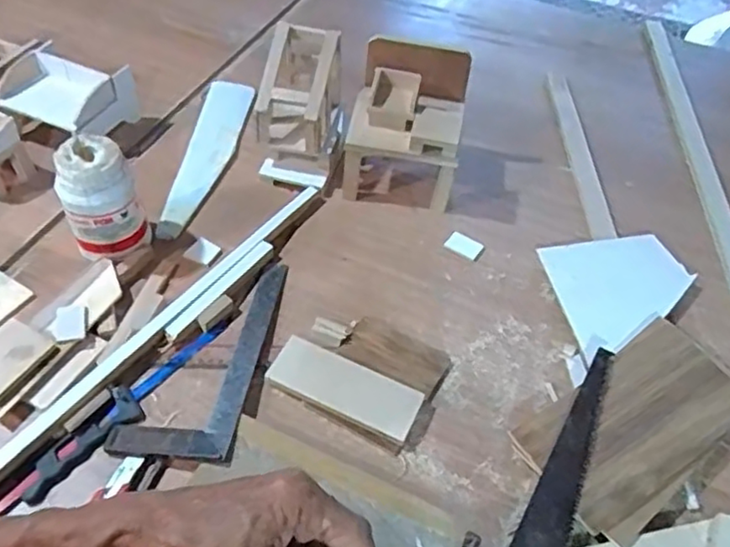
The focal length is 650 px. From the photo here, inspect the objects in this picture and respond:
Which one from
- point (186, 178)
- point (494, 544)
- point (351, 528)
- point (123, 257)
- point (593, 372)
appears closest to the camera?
point (351, 528)

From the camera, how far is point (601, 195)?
2.812ft

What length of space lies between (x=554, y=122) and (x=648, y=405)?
1.530 feet

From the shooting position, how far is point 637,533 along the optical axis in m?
0.557

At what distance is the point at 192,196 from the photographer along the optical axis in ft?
2.661

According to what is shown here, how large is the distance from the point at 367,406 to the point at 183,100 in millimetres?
554

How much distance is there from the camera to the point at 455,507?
583 millimetres

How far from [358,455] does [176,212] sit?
37.2 centimetres

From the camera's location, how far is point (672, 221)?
0.825 m

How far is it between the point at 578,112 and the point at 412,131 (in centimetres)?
34.3

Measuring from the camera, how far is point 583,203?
84.3 cm

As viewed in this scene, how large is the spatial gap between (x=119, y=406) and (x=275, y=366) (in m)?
0.151

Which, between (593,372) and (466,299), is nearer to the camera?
(593,372)

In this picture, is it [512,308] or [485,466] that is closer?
[485,466]

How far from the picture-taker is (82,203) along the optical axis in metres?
0.658

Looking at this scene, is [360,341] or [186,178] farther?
[186,178]

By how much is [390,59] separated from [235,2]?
43.8 cm

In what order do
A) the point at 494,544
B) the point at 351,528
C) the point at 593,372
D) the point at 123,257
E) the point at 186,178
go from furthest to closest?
the point at 186,178 → the point at 123,257 → the point at 593,372 → the point at 494,544 → the point at 351,528

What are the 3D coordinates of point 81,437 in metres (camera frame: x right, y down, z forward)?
(-0.259, 0.150, 0.597)

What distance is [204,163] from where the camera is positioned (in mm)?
847

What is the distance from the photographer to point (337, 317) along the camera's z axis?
27.48 inches

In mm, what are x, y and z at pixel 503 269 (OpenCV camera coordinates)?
(162, -4, 762)

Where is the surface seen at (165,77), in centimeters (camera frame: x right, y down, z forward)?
(-29.6, -29.0, 96.6)
